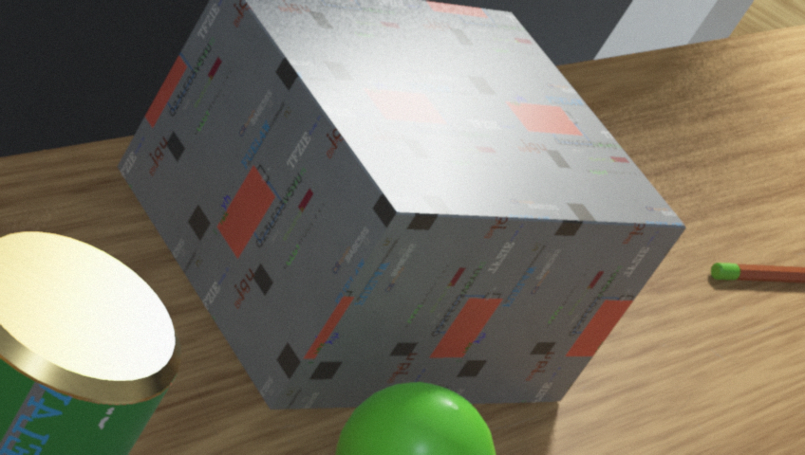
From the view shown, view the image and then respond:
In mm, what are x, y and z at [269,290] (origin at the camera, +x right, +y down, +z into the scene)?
(-49, 23, 861)

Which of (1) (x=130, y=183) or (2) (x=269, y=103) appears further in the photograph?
(1) (x=130, y=183)

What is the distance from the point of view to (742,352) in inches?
42.38

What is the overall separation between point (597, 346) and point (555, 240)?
8.6 cm

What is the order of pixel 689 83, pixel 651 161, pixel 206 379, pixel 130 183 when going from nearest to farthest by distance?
pixel 206 379 → pixel 130 183 → pixel 651 161 → pixel 689 83

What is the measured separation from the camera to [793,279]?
1151 mm

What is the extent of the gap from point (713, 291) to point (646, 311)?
0.060 metres

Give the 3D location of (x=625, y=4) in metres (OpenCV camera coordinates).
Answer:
(0.159, -0.160, 1.683)

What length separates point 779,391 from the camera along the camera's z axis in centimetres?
106.5

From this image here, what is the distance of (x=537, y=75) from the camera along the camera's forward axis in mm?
955

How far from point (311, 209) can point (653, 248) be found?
14.9cm

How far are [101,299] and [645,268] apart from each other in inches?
13.00

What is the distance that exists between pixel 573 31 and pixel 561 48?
0.051ft

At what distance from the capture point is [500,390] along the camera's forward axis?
932mm

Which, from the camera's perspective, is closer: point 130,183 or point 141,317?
point 141,317

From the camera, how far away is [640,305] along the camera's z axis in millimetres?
1062

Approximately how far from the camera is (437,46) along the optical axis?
36.58 inches

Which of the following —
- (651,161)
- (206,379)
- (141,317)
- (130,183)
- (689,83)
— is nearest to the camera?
(141,317)

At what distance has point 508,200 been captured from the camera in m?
0.860

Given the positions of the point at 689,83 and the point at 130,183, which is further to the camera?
the point at 689,83

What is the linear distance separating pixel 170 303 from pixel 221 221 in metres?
0.036

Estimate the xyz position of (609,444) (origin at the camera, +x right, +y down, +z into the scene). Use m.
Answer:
(0.085, 0.088, 0.958)

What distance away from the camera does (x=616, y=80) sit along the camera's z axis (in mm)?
1241
